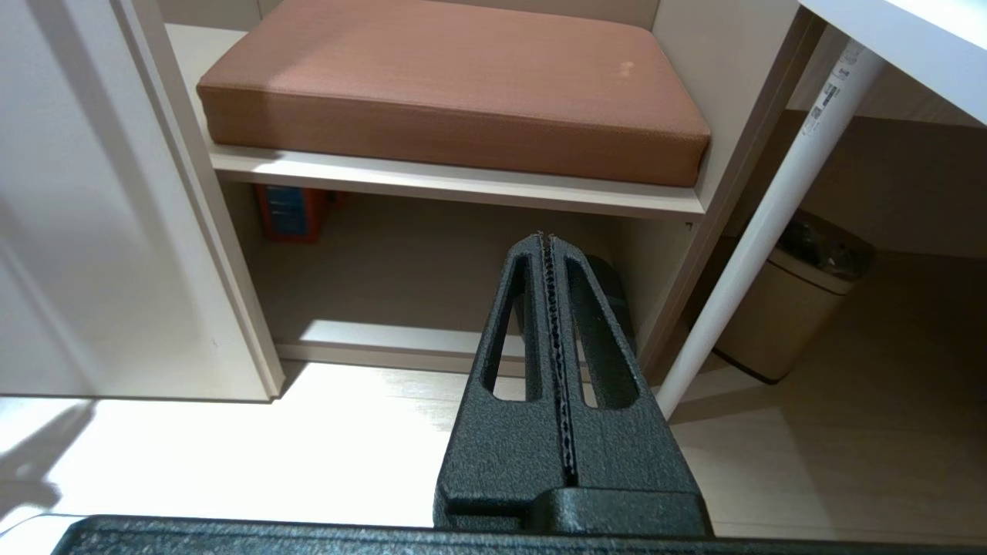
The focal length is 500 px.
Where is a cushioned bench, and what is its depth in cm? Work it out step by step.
Location: (454, 85)
Edge pixels: (216, 62), (696, 107)
Size in pixels = √((696 - 216)² + (107 - 62)²) = 482 px
Actual size ≈ 65.4 cm
Depth = focal length × actual size / size in pixels = 500 × 65.4 / 482 = 67.8 cm
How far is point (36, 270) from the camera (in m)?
0.65
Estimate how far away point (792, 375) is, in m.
0.99
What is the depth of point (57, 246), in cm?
62.5
